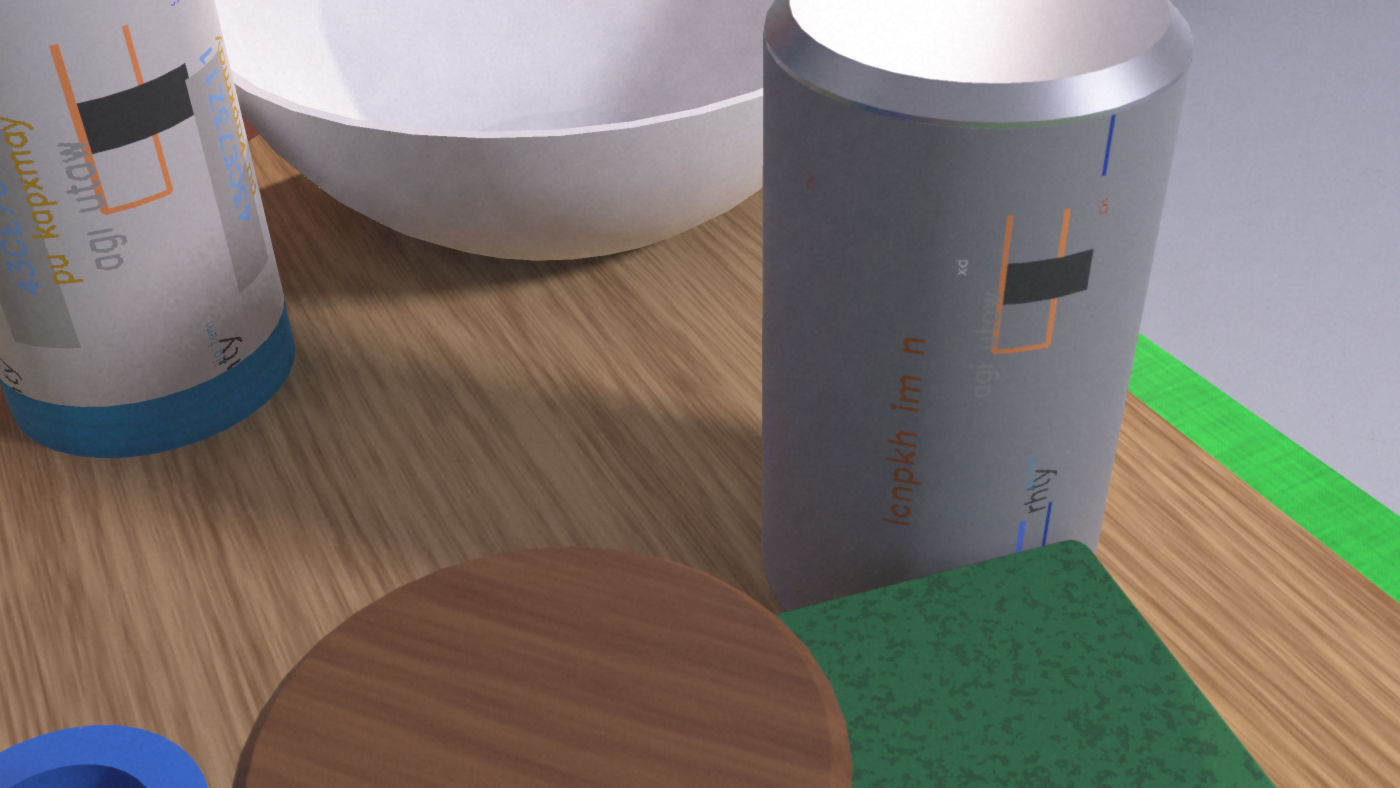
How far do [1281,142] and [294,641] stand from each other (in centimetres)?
179.0

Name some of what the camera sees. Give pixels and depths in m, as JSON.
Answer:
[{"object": "can", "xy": [952, 274], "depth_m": 0.219}]

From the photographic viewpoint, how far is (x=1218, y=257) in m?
1.64

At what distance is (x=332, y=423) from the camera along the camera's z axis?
1.130 feet

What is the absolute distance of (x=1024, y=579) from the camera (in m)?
0.25

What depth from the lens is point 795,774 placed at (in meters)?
0.14

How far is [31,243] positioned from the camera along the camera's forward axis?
0.988 ft

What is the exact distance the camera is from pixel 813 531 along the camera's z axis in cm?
26.5

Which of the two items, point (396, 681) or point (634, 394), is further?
point (634, 394)

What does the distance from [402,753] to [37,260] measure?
0.21 m

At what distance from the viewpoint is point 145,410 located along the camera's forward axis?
33.0 centimetres

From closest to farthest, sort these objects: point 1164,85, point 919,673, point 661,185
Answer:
point 1164,85
point 919,673
point 661,185

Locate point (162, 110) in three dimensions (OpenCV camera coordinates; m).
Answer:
(-0.109, -0.058, 0.298)

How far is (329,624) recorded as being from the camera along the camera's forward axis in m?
0.29

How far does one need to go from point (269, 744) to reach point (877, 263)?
0.12 m

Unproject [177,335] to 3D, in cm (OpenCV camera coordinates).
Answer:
(-11.5, -1.3, 32.3)

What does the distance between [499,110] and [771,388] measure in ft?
0.75
